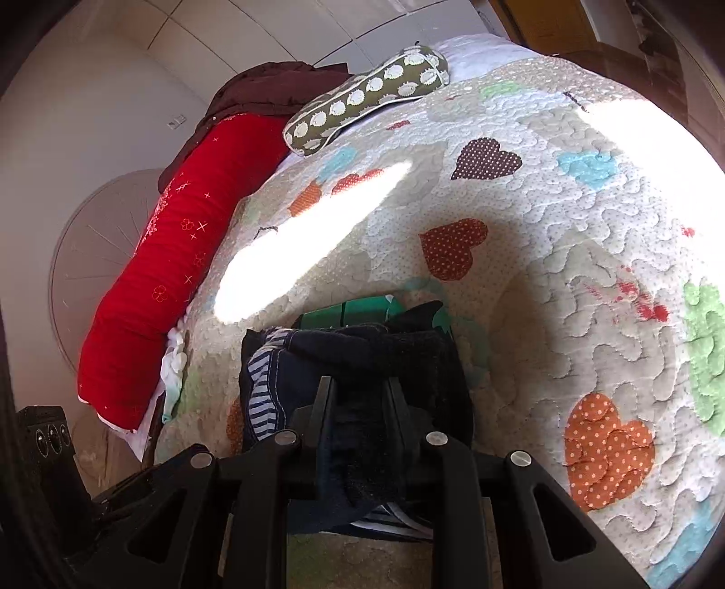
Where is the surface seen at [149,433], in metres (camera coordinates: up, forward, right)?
(-0.225, 0.374, -0.386)

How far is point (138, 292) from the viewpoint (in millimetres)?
459

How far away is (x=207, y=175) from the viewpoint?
55.8 centimetres

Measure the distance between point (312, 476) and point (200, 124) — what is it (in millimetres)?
1030

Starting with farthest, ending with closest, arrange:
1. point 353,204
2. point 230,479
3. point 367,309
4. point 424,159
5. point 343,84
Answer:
1. point 343,84
2. point 353,204
3. point 424,159
4. point 367,309
5. point 230,479

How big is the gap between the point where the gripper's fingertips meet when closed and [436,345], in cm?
4.3

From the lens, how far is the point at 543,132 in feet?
0.616

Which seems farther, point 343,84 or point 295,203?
point 343,84

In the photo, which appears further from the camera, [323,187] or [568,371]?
[323,187]

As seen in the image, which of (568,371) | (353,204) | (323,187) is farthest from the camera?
(323,187)

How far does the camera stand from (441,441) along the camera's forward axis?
2.94 inches

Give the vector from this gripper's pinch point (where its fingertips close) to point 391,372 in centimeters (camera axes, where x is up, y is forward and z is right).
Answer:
(0.8, 0.1, 1.5)

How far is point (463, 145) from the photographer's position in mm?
250

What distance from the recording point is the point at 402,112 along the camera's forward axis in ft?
1.345

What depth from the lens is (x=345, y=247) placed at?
0.918ft

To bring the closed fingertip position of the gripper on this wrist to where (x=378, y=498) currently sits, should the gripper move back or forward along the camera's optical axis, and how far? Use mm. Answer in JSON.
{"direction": "back", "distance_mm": 27}

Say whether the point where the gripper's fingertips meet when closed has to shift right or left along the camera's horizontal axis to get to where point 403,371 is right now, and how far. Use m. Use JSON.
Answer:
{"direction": "right", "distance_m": 0.021}

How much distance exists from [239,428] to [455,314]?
0.741 feet

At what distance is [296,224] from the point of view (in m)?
0.393

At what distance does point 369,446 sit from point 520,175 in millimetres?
234

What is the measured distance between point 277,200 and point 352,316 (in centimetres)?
42.4

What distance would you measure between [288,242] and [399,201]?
178 millimetres

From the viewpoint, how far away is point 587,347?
109mm

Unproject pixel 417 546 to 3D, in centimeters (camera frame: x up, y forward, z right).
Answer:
(-12.7, 10.9, 3.3)

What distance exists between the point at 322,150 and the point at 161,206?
0.422 m

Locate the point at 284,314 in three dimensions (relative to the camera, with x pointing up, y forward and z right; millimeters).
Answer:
(-2, 289, -77)

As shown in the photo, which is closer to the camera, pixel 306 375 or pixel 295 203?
pixel 306 375
